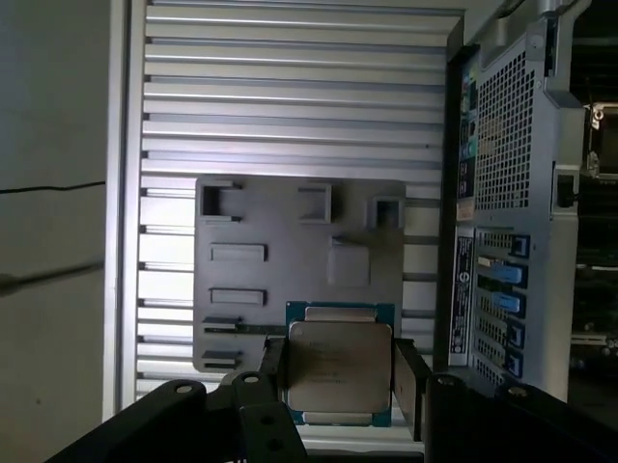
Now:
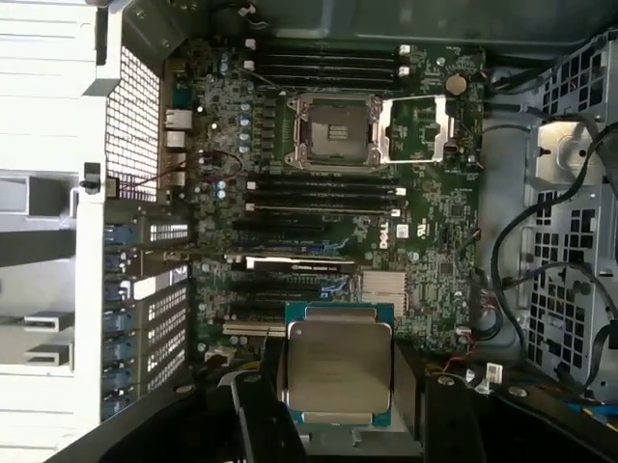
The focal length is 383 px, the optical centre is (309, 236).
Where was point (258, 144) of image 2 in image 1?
hidden
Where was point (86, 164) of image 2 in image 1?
[559, 177]
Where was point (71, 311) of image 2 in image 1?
hidden
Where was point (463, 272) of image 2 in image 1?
out of view
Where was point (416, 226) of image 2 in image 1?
out of view
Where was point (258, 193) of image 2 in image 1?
hidden
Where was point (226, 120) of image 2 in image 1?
hidden
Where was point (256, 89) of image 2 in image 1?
hidden
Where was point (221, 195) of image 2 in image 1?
hidden
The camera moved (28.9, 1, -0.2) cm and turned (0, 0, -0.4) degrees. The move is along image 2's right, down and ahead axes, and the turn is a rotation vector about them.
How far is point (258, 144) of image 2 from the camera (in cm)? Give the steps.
Match in image 1: hidden, so can't triangulate
Depth ~ 37.8 cm
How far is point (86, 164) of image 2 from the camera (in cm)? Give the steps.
Match in image 1: (559, 177)
Lens distortion: small
Corrected for the turn = (559, 177) rotated by (0, 0, 0.4) degrees = (559, 179)
Shift in x = 559 - 86 = 473 px
Pixels from centre = 559 - 309 = 250 px
Depth = (focal length * move right - pixels from centre * move ahead) / shift = (383 * 28.9 - 250 * (-0.2)) / 473 = (11068.7 - (-50)) / 473 = 11118.7 / 473 = 23.5 cm
